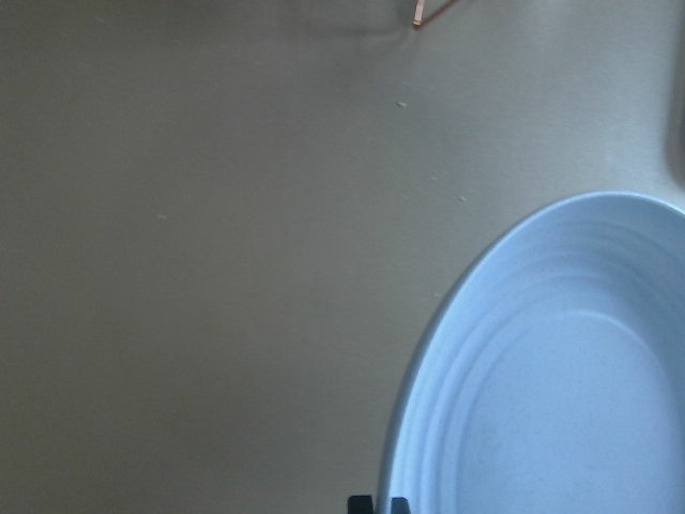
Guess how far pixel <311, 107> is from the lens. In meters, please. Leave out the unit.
0.289
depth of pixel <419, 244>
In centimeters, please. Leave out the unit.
31.0
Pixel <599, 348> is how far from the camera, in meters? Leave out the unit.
0.219
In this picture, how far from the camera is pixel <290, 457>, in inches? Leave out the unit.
10.7
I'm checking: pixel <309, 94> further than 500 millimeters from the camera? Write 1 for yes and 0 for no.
0
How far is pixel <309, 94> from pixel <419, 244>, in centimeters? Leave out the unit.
11.1
